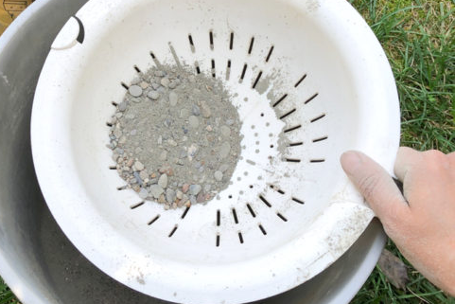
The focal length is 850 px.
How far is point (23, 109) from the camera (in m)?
0.668
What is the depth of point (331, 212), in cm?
57.2
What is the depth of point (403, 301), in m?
0.731
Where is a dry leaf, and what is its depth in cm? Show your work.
Location: (393, 269)
Opposite edges: (382, 252), (406, 288)
Size in pixels = √((406 - 382)² + (288 - 252)²) = 43 px
Actual size ≈ 3.7 cm
Depth = focal length · actual size / size in pixels = 850 · 3.7 / 43 = 73.1 cm
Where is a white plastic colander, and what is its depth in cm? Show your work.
Location: (275, 101)
Opposite edges: (74, 243), (355, 10)
Size in pixels = √((355 - 74)² + (243 - 10)²) = 365 px
Actual size ≈ 27.0 cm
Depth = focal length · actual size / size in pixels = 850 · 27.0 / 365 = 62.9 cm
